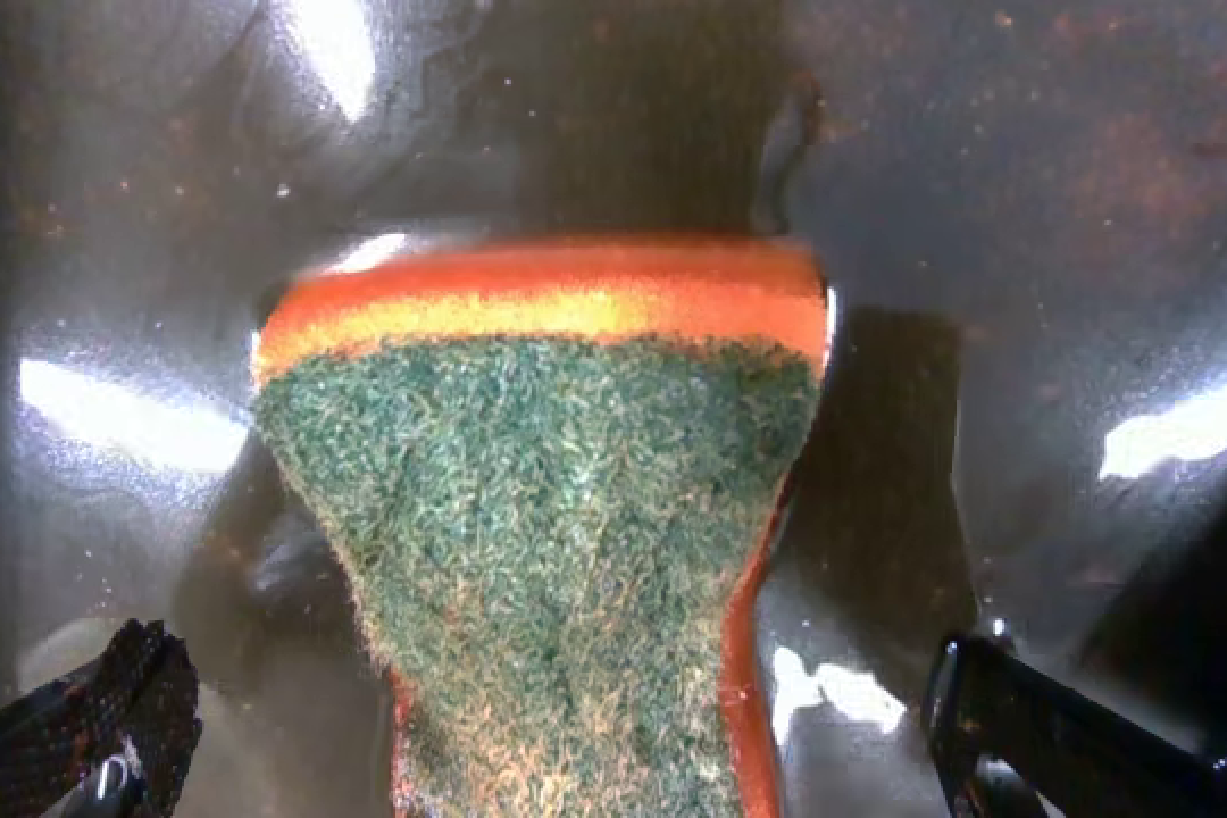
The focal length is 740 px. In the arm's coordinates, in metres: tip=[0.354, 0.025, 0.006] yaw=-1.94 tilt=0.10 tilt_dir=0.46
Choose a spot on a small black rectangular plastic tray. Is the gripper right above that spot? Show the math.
Small black rectangular plastic tray: at (1103, 271)
Where the gripper would land: (558, 625)
Offset right in the picture ≈ 0.059 m
Offset up in the picture ≈ 0.052 m
Picture right, in the arm's axes = (cos(yaw), sin(yaw)) = (cos(-1.94), sin(-1.94)) = (-0.361, -0.933)
Picture up, in the arm's axes = (-sin(yaw), cos(yaw)) = (0.933, -0.361)
Move = offset right · picture right + offset up · picture up = 0.059 · (-0.361, -0.933) + 0.052 · (0.933, -0.361) = (0.027, -0.074) m
Goal = tip + move = (0.354, 0.025) + (0.027, -0.074) = (0.381, -0.049) m
Distance to move = √(0.027² + (-0.074)²) = 0.079 m
Lined up (within 0.02 m)? 0.079 ≥ 0.02, so no
